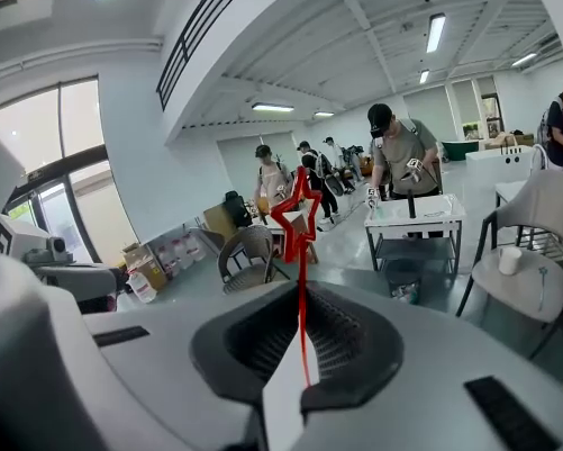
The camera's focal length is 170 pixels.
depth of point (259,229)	1.40 metres
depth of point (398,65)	2.12 metres
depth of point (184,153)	3.37 metres
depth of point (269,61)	1.75 metres
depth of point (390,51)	1.62 metres
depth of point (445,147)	3.43 metres
